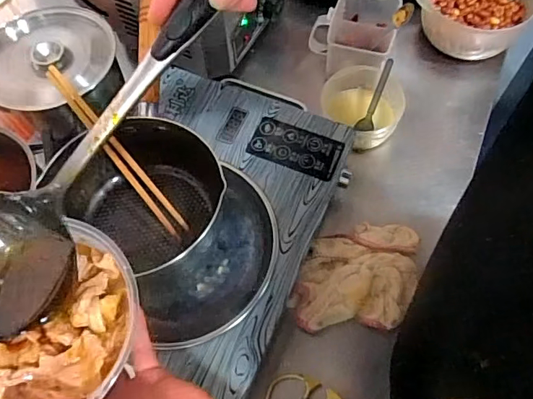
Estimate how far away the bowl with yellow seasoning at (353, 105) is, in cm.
65.4
